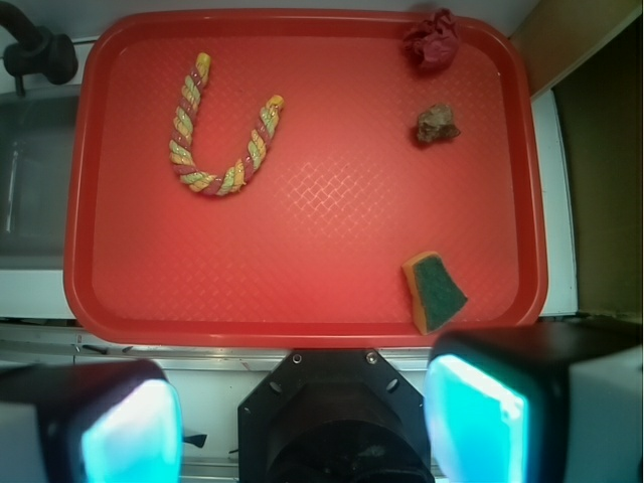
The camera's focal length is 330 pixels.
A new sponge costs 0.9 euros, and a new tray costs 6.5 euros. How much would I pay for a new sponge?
0.9 euros
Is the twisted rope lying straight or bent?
Bent into a curve
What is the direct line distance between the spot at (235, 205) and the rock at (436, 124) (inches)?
approximately 7.3 inches
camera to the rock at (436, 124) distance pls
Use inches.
approximately 11.0 inches
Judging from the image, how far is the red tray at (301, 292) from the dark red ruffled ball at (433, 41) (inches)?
approximately 9.9 inches
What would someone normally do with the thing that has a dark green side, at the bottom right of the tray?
Scrub dishes or surfaces
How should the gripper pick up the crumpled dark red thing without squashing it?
Grip it lightly from the sides
